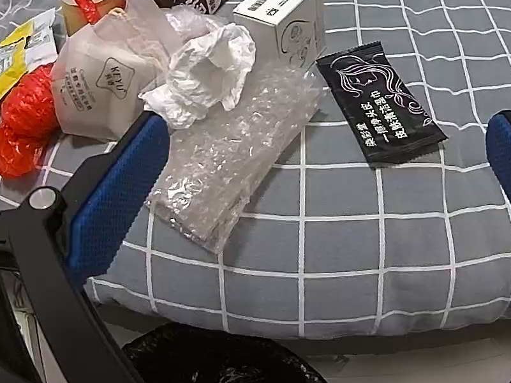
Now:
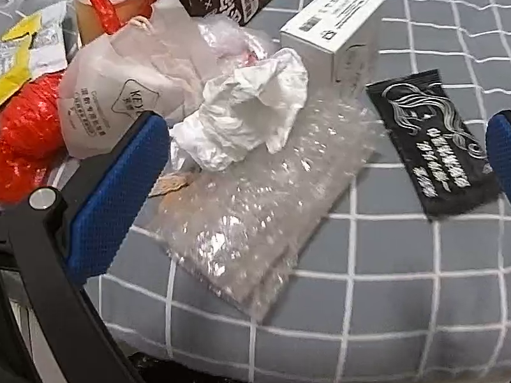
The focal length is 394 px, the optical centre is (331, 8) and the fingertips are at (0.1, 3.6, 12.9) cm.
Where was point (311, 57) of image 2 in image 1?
[258, 31]
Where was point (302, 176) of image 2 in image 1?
[253, 127]
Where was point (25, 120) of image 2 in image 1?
[24, 104]
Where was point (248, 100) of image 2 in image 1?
[201, 61]
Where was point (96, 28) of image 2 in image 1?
[81, 23]
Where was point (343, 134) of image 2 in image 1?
[288, 93]
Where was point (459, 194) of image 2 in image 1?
[398, 144]
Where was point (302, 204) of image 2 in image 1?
[253, 150]
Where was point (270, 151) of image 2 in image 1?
[225, 108]
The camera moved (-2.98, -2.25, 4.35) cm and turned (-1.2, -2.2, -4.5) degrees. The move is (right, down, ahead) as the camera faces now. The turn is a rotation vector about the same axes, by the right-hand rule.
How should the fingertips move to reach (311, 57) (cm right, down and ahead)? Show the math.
Match in image 1: (258, 31)
Lens distortion: small
With the camera's turn undone = (258, 31) rotated by (1.2, 2.2, 4.5) degrees = (272, 17)
Shift in y = 17 − 57 = -40 px
Pixels from centre = 17 − 8 = 9 px
Depth = (focal length × move down − pixels from centre × move ahead) ÷ shift = (394 × (-2.25) − 9 × 4.35) ÷ (-40) = (-886.5 − 39.15) ÷ (-40) = -925.65 ÷ (-40) = 23.1 cm
Right of the camera = (x − centre x) × depth ÷ focal length = (311 − 331) × 23.1 ÷ 394 = -1.2 cm
Down from the camera = (y − centre y) × depth ÷ focal length = (57 − 8) × 23.1 ÷ 394 = 2.9 cm
From the fingertips = (right, down, depth) − fingertips = (-1.2, 2.9, 23.1) − (0.1, 3.6, 12.9) = (-1.3, -0.7, 10.2) cm
Between the fingers? no
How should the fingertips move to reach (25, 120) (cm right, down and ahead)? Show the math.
Match in image 1: (24, 104)
Lens distortion: too large to triangulate
Depth by eye ≈ 18.8 cm
Right of the camera ≈ -19.7 cm
Down from the camera ≈ 7.2 cm
From the fingertips = (right, down, depth) − fingertips = (-19.7, 7.2, 18.8) − (0.1, 3.6, 12.9) = (-19.8, 3.6, 5.9) cm
Between the fingers? no
